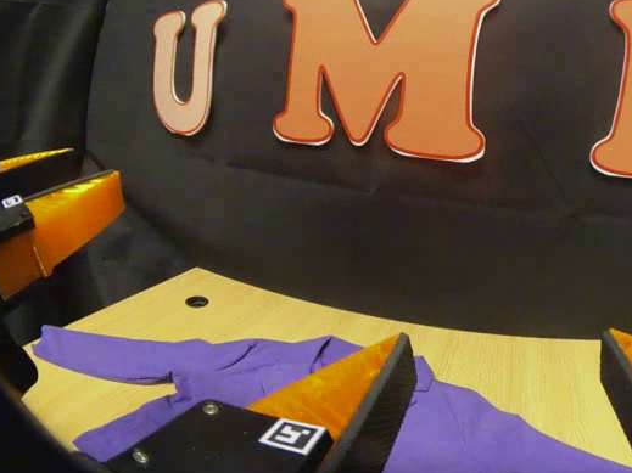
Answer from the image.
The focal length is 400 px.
What depth does the camera see the light wood-grain table at (523, 377) at (m)?
About 0.544 m
What depth does the camera see the shirt at (436, 451) at (m)?
About 0.410 m
What depth does the camera see the point at (432, 224) at (m)?
About 0.609 m
What depth does the camera see the point at (266, 206) at (m)?
About 0.770 m
What depth does the camera see the point at (397, 300) at (m)?
About 0.741 m
What depth does the camera see the point at (544, 22) at (m)?
About 0.370 m
How far is the point at (565, 424) from where the picture was taken (m)?
About 0.415 m
